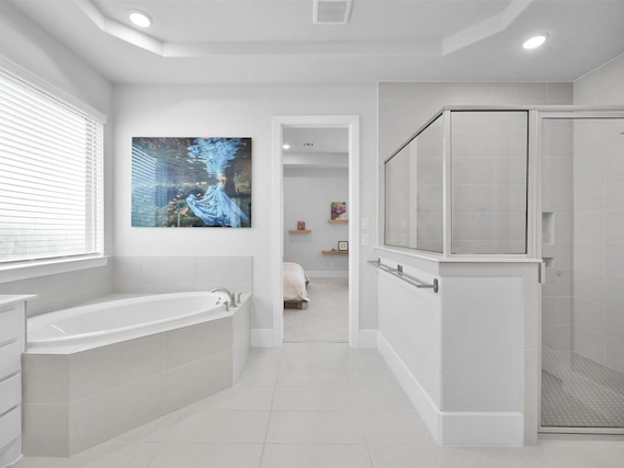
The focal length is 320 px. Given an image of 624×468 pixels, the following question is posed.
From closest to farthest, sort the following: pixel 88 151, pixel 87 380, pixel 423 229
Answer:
1. pixel 87 380
2. pixel 423 229
3. pixel 88 151

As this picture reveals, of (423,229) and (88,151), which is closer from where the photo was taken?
(423,229)

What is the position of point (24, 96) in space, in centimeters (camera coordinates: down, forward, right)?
(-90, 203, -189)

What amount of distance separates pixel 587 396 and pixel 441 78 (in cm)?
254

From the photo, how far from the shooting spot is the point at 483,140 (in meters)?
1.76

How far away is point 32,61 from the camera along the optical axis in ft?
6.78

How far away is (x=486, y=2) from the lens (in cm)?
214

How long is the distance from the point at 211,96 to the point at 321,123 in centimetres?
107

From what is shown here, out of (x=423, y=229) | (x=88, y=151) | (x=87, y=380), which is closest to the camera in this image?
(x=87, y=380)

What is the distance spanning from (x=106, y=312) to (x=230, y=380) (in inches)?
44.8

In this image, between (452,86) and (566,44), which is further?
(452,86)

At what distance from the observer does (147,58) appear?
99.4 inches

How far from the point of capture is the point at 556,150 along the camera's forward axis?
1.71 metres

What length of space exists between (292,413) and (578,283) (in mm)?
1736

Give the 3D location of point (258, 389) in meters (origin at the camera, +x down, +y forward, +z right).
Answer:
(1.08, 2.20, -0.38)

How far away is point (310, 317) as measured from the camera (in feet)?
13.3

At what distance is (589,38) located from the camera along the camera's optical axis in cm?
232

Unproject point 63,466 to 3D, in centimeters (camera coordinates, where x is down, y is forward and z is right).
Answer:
(108, 145, -116)

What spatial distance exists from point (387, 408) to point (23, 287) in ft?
8.03

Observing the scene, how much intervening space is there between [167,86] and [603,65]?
3.70 meters

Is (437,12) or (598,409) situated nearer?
(598,409)

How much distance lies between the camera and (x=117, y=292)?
9.66 ft

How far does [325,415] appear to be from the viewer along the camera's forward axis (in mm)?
1912
